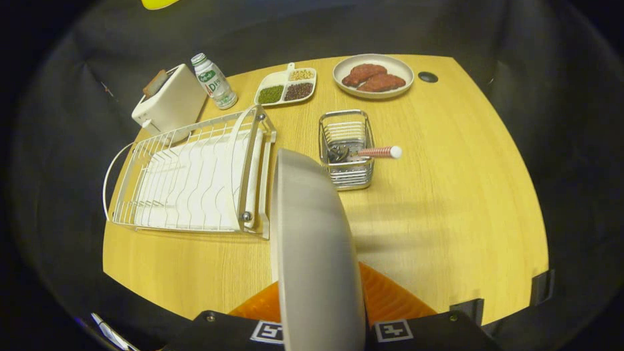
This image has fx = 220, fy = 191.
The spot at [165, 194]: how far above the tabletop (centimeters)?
Approximately 2.0 centimetres
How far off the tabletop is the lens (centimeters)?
Approximately 32.7 centimetres
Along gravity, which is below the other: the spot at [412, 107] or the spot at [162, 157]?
The spot at [412, 107]
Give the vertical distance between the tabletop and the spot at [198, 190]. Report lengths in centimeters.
Approximately 1.7 centimetres
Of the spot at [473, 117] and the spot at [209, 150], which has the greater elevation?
The spot at [209, 150]
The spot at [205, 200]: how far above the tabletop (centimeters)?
Approximately 1.5 centimetres
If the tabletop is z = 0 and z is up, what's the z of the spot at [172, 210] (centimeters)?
Approximately 1.6 centimetres
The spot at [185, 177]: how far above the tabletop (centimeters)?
Approximately 2.1 centimetres
